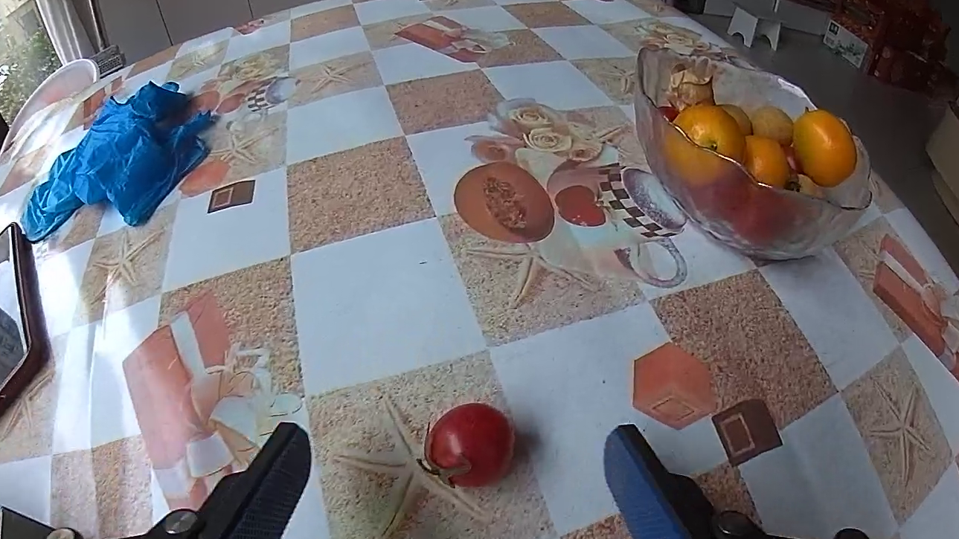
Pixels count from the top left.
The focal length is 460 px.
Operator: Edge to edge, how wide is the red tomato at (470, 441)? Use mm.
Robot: 24 mm
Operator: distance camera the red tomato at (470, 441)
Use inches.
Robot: 4.6 in
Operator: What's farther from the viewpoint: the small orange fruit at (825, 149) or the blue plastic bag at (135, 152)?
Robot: the blue plastic bag
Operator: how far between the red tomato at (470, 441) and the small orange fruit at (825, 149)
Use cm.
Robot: 20.2 cm
